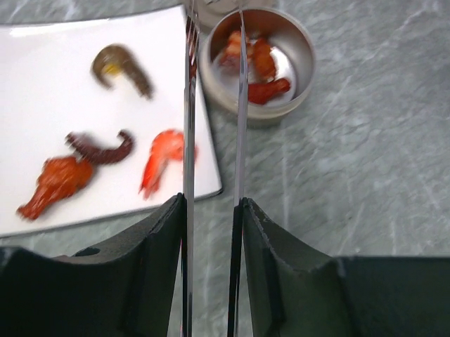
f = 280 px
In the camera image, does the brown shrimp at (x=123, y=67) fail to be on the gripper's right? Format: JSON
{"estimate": "yes"}
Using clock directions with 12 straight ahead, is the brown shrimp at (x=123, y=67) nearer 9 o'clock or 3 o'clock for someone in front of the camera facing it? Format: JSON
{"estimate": "3 o'clock"}
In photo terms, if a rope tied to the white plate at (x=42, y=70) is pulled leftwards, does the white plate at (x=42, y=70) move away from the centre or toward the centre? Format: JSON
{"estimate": "away from the centre"}
